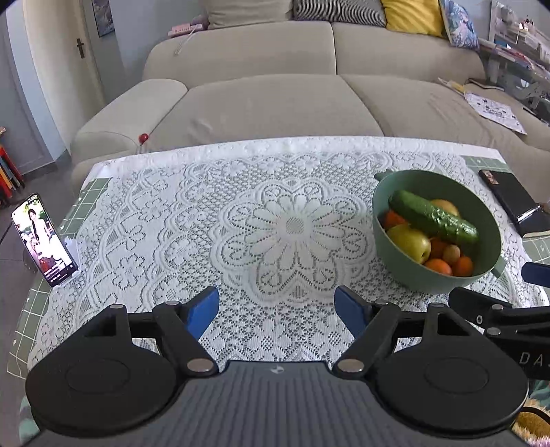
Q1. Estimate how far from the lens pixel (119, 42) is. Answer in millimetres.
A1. Pixel (119, 42) sits about 1026 mm away.

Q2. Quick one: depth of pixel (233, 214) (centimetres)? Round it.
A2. Its depth is about 42 cm.

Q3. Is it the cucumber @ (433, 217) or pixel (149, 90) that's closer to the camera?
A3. The cucumber @ (433, 217) sits closer.

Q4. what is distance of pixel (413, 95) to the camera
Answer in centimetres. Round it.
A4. It's about 78 cm away.

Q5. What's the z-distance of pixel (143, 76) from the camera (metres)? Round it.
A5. Roughly 1.04 m.

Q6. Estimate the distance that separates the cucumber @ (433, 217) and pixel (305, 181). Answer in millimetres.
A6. Close to 254 mm.

